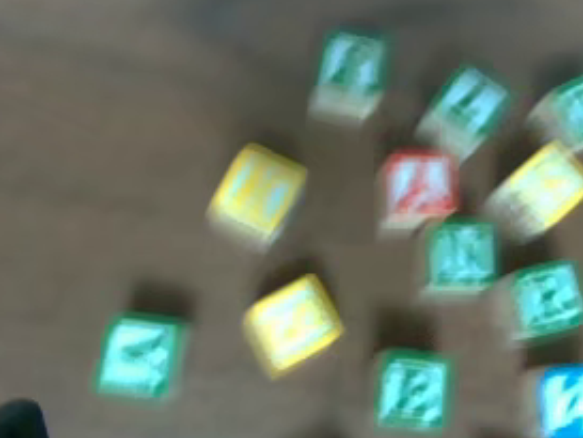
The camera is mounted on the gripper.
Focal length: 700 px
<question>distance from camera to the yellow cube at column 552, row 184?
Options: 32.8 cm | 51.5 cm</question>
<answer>32.8 cm</answer>
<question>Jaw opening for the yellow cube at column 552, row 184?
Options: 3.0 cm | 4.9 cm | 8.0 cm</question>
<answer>3.0 cm</answer>
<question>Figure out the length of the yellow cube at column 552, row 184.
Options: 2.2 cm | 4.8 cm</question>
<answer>4.8 cm</answer>
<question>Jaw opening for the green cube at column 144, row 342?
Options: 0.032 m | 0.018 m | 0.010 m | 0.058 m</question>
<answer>0.032 m</answer>
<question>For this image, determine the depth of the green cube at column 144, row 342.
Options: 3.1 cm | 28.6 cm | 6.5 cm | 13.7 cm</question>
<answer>28.6 cm</answer>
